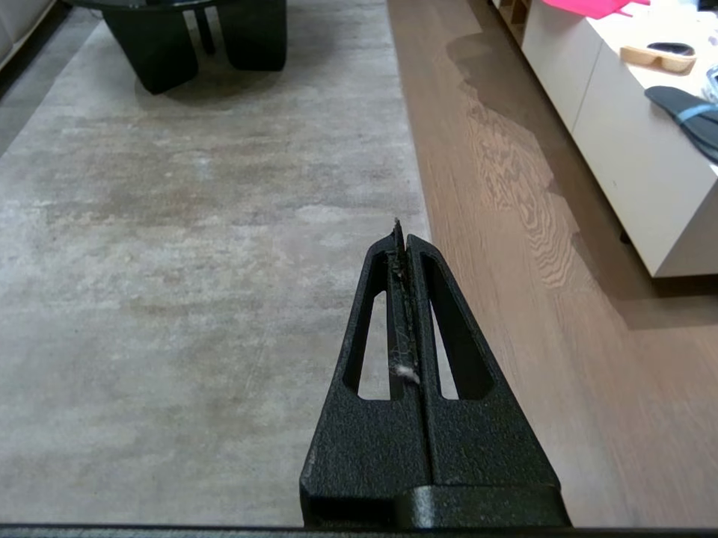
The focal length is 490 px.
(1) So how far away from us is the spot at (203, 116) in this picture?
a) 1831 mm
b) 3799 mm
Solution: a) 1831 mm
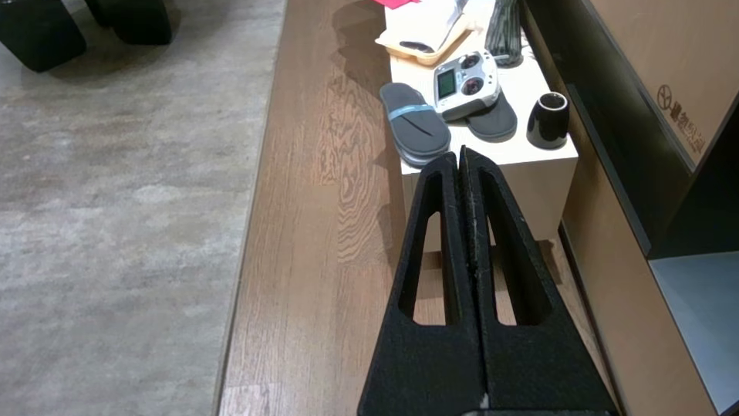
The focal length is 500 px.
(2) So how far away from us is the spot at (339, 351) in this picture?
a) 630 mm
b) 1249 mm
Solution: b) 1249 mm
